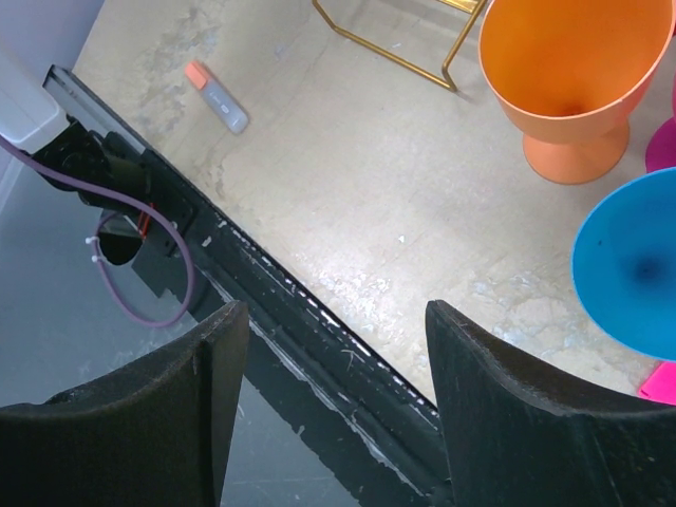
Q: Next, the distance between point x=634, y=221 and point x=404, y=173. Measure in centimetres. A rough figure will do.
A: approximately 21 centimetres
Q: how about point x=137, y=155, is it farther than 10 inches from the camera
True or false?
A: true
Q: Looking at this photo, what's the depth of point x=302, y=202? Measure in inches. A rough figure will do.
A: approximately 18 inches
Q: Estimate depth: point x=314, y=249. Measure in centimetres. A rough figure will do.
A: approximately 46 centimetres
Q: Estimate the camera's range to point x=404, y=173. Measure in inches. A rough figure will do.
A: approximately 17 inches
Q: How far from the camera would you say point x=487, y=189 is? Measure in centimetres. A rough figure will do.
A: approximately 38 centimetres
